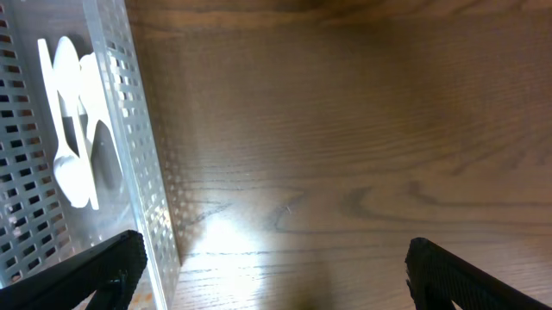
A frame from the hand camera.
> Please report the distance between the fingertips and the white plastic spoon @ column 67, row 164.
27.6 centimeters from the fingertips.
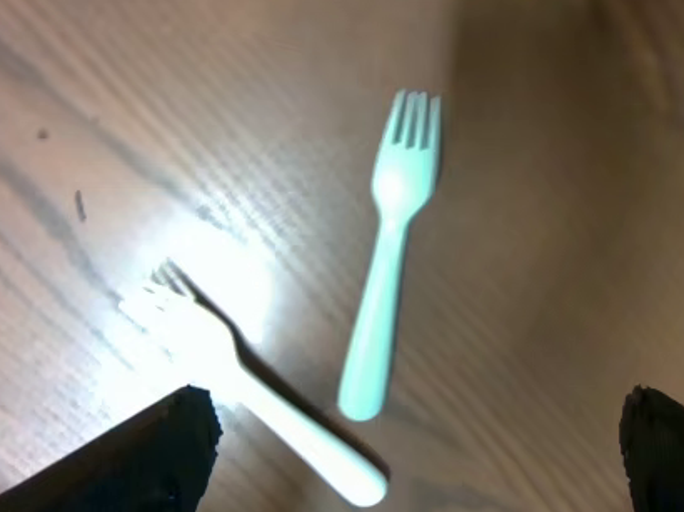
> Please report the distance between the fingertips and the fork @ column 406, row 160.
15.2 centimeters from the fingertips.
